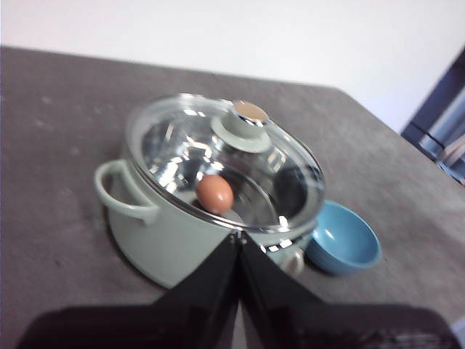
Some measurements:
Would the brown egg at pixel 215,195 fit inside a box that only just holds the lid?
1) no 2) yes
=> 2
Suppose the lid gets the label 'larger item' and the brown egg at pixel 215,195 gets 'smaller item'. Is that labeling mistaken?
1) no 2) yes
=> 1
